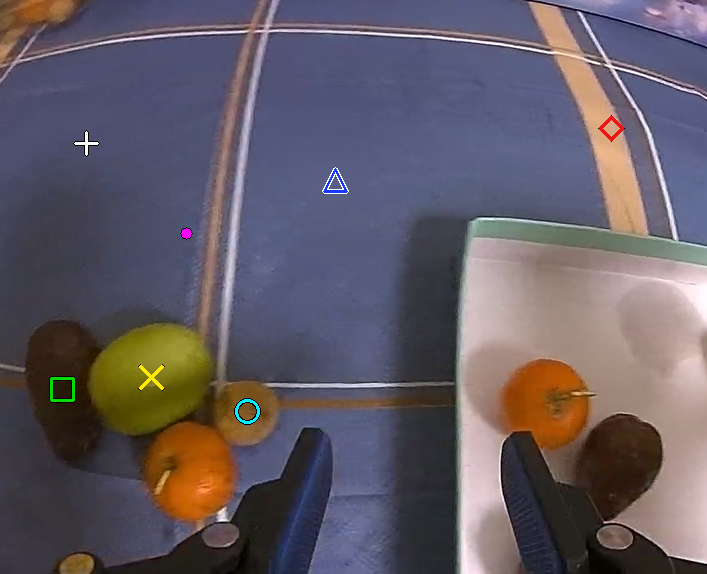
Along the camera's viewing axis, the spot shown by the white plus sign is 248 mm out.
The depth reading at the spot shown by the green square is 170 mm.
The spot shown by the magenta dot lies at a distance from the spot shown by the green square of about 93 mm.
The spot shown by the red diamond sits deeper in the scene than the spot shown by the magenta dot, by 38 mm.
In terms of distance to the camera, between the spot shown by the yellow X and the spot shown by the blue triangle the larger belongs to the spot shown by the blue triangle.
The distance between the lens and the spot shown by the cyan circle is 177 mm.
